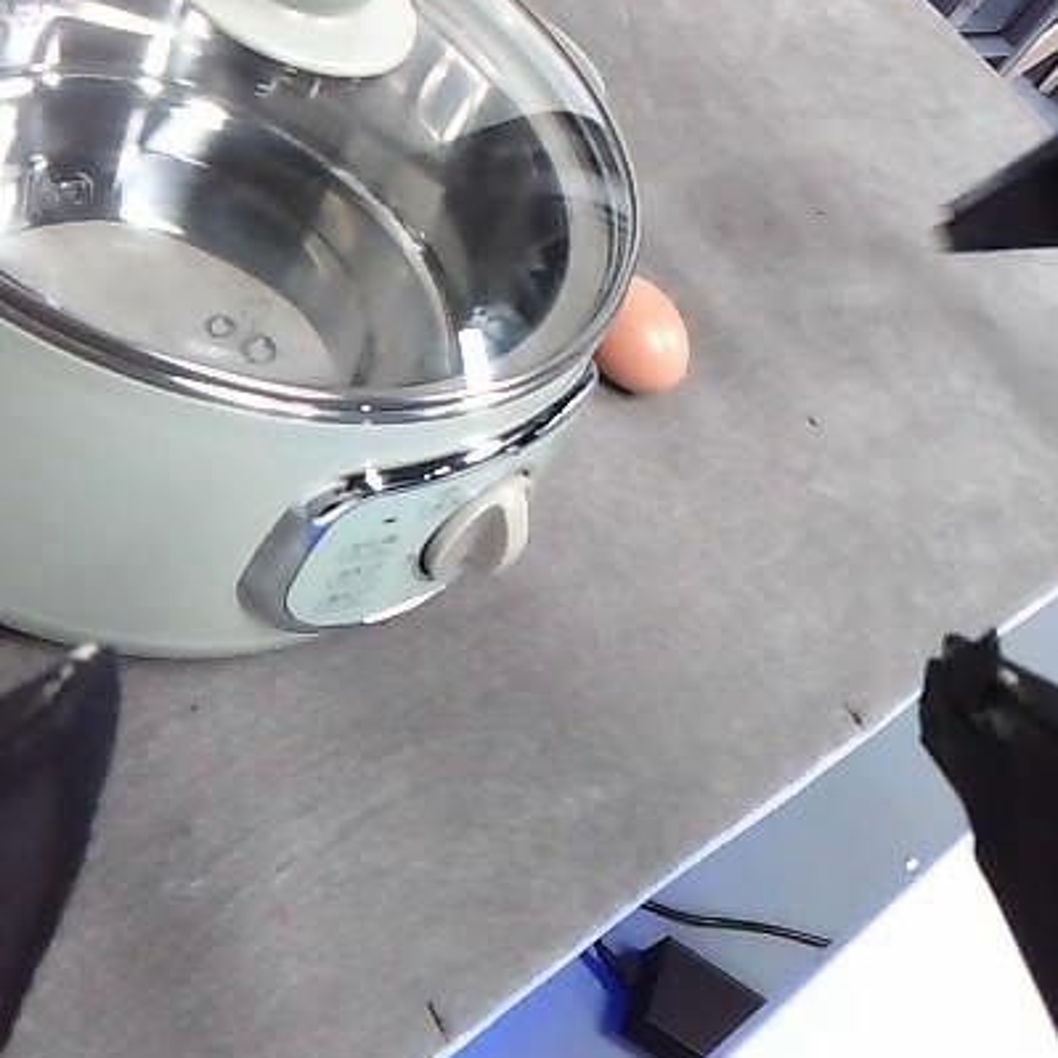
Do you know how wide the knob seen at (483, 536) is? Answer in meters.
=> around 0.034 meters
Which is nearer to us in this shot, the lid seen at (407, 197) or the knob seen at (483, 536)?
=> the knob
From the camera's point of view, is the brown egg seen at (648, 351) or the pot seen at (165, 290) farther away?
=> the brown egg
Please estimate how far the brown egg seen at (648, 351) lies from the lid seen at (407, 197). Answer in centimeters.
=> around 14.7 centimeters
